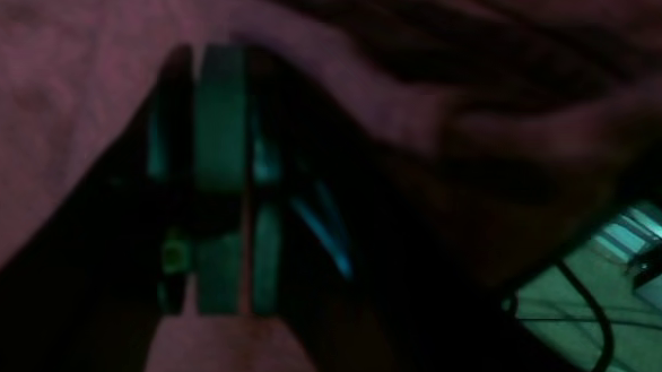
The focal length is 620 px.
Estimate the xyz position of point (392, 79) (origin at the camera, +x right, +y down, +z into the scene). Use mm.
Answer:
(10, -18, 109)

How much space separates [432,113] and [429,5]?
0.018 meters

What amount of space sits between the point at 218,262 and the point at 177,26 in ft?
0.176

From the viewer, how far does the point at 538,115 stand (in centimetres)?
10.4

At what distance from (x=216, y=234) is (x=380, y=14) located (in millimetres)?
46

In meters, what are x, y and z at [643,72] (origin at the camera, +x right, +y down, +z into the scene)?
(0.045, -0.017, 0.099)

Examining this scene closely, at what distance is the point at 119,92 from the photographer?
0.135 metres

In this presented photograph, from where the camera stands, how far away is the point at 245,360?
0.165 m

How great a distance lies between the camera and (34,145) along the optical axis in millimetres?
158

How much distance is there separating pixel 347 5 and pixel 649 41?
4.5 cm

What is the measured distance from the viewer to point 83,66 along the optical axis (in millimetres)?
137

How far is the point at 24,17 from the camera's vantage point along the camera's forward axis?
136 millimetres

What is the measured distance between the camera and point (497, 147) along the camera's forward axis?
0.352 feet

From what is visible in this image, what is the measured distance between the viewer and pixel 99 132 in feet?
0.475

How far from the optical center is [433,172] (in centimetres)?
11.3

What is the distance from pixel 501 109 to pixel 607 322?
980mm

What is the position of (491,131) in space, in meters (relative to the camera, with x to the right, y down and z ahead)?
(0.026, -0.009, 0.106)
